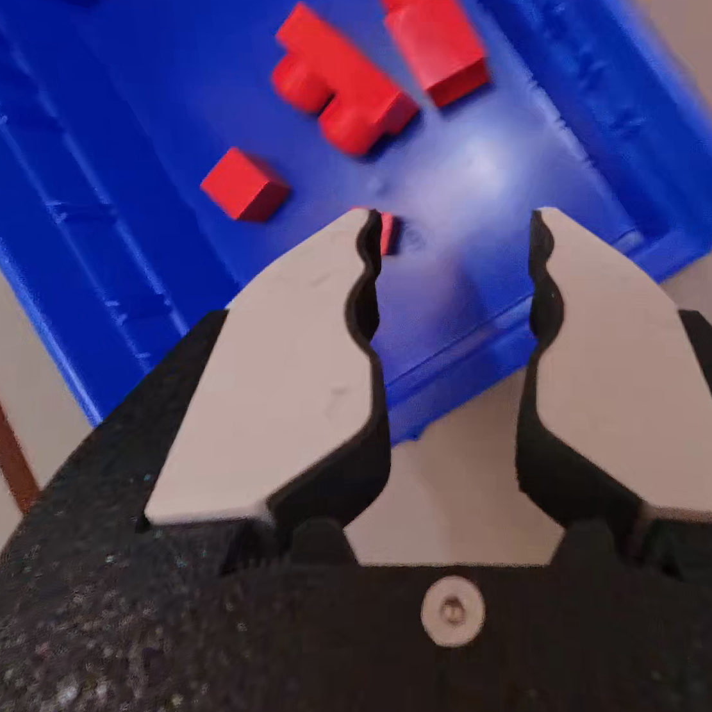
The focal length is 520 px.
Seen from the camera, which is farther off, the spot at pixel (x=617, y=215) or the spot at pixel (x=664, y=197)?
spot at pixel (x=617, y=215)
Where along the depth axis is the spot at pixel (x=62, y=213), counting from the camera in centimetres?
22.0
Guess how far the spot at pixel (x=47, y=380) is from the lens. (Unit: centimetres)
33.5
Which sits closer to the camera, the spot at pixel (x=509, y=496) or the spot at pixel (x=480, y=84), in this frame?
spot at pixel (x=480, y=84)
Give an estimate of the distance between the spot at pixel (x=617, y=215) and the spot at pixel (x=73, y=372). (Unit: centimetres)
22.4
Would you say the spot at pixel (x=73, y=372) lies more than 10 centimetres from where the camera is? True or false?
true
